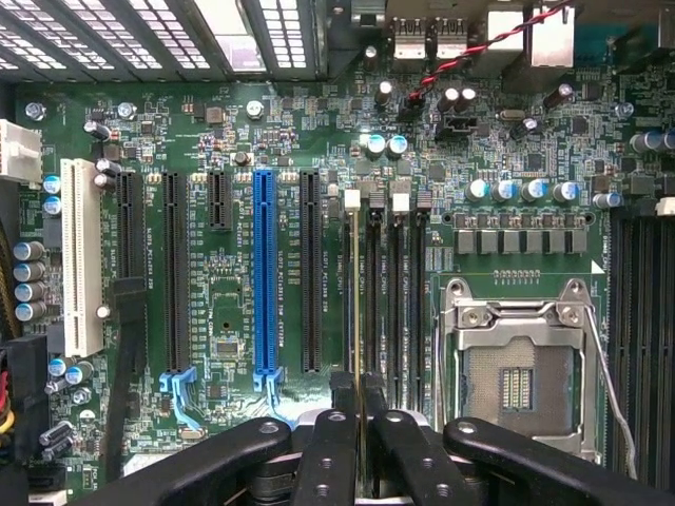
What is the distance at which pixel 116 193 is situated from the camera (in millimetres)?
192

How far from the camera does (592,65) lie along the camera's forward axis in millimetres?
191

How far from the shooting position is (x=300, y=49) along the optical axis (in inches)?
6.34

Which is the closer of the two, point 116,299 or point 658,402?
point 116,299

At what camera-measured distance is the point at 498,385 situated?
19.3 cm

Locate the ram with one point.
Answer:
[355, 317]

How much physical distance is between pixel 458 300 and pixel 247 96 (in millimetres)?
135

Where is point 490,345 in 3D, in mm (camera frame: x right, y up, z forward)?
(70, -40, 188)

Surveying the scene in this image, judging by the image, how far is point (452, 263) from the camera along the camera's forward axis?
19.3 centimetres

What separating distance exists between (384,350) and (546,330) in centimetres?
7.5

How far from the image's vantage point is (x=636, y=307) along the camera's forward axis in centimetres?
19.4

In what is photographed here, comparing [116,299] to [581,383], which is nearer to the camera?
[116,299]

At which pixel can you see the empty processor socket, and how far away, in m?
(522, 369), 0.192 m

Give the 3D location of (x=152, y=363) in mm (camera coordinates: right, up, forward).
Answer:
(-86, -49, 194)

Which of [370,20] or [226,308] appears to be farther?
[226,308]

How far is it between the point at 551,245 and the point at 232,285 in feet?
0.48

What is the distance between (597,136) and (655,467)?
0.16m

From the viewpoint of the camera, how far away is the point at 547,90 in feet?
0.62

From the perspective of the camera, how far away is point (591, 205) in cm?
19.3
